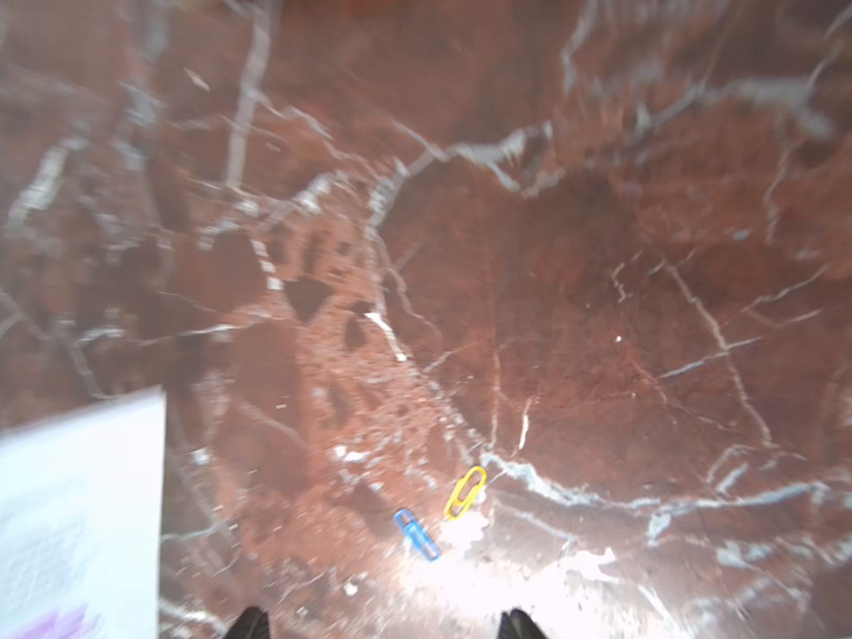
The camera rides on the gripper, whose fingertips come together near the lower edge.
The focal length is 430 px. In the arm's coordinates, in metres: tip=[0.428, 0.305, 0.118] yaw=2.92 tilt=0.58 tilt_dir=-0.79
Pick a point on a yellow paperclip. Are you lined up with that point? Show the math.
Yellow paperclip: at (464, 504)
Going straight down, the gripper lands at: (502, 470)
Error right in the image ≈ -0.016 m
Error up in the image ≈ -0.018 m
Image right, in the arm's axes = (cos(yaw), sin(yaw)) = (cos(2.92), sin(2.92)) = (-0.976, 0.220)
Image up, in the arm's axes = (-sin(yaw), cos(yaw)) = (-0.220, -0.976)
Move = error right * image right + error up * image up = -0.016 * (-0.976, 0.220) + (-0.018) * (-0.220, -0.976) = (0.020, 0.014) m
Target = tip + move = (0.428, 0.305) + (0.020, 0.014) = (0.448, 0.319) m
Distance to move = sqrt(0.020^2 + 0.014^2) = 0.024 m
Lined up (within 0.02 m)? 0.024 >= 0.02, so no
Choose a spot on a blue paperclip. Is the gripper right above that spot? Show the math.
Blue paperclip: at (404, 518)
Going straight down, the gripper lands at: (502, 470)
Error right in the image ≈ -0.046 m
Error up in the image ≈ -0.031 m
Image right, in the arm's axes = (cos(yaw), sin(yaw)) = (cos(2.92), sin(2.92)) = (-0.976, 0.220)
Image up, in the arm's axes = (-sin(yaw), cos(yaw)) = (-0.220, -0.976)
Move = error right * image right + error up * image up = -0.046 * (-0.976, 0.220) + (-0.031) * (-0.220, -0.976) = (0.052, 0.020) m
Target = tip + move = (0.428, 0.305) + (0.052, 0.020) = (0.480, 0.325) m
Distance to move = sqrt(0.052^2 + 0.020^2) = 0.056 m
Lined up (within 0.02 m)? 0.056 >= 0.02, so no
